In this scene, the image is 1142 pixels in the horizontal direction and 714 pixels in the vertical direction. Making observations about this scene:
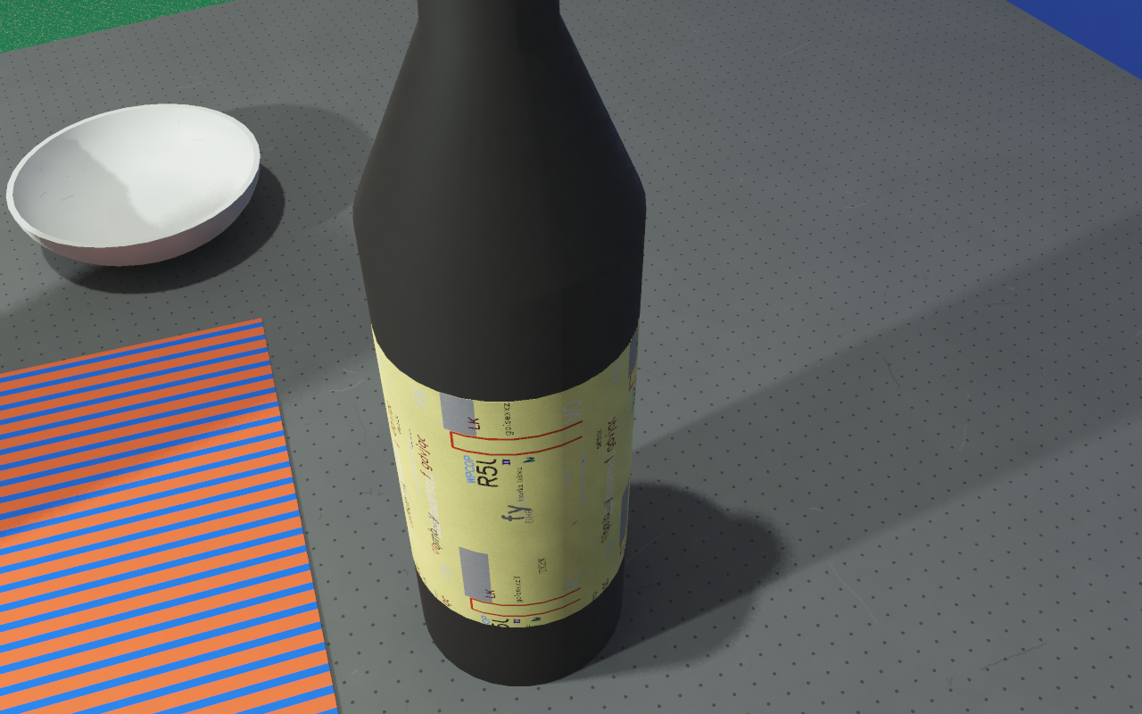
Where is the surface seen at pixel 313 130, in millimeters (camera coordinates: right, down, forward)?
(-151, -133, 636)

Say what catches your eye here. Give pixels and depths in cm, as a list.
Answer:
- bowl (136, 184): 59.2 cm

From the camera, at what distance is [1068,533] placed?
17.06 inches

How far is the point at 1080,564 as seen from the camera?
42.3 centimetres

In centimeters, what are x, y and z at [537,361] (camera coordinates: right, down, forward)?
(-0.8, 0.1, 27.1)

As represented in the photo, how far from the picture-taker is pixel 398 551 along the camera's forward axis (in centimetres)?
42.7

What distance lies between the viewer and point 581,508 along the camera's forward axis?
32.3 cm

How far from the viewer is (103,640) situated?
39.9cm

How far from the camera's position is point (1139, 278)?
542 mm

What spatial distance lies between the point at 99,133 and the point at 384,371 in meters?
0.375

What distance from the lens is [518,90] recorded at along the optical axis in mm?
238

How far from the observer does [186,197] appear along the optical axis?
583 mm

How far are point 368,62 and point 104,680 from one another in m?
0.430

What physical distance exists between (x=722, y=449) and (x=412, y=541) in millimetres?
158

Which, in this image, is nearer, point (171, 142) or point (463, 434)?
point (463, 434)

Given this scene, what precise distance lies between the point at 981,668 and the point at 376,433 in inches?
10.18

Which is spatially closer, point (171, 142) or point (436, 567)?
point (436, 567)
